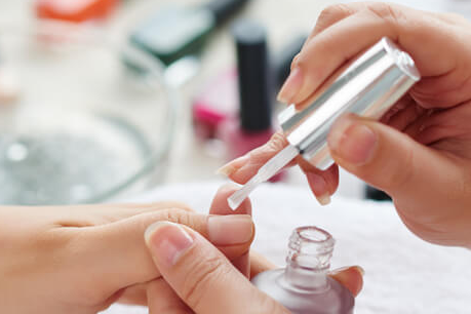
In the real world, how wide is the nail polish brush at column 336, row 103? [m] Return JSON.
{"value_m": 0.016}
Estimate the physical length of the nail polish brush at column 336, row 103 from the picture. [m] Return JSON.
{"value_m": 0.061}
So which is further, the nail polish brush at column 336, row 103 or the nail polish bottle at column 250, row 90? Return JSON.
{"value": "nail polish bottle"}
